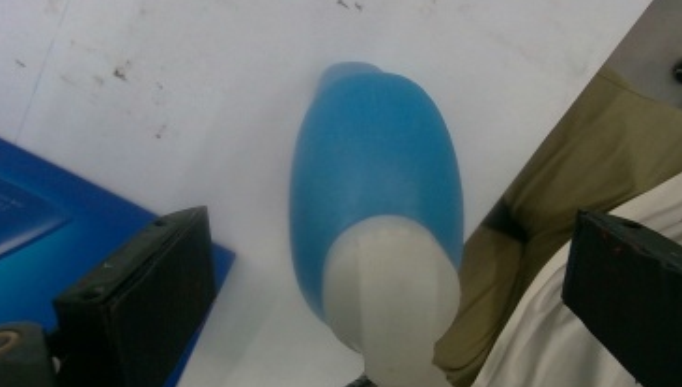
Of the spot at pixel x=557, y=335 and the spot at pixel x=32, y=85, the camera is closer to the spot at pixel x=32, y=85.
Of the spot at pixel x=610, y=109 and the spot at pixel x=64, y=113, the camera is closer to the spot at pixel x=64, y=113.
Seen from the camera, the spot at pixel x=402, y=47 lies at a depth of 24.9 centimetres.
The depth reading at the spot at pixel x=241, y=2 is 24.1 centimetres.
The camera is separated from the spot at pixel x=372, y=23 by 24.6 centimetres.
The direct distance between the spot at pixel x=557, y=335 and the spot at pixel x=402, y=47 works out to 30.1 centimetres.
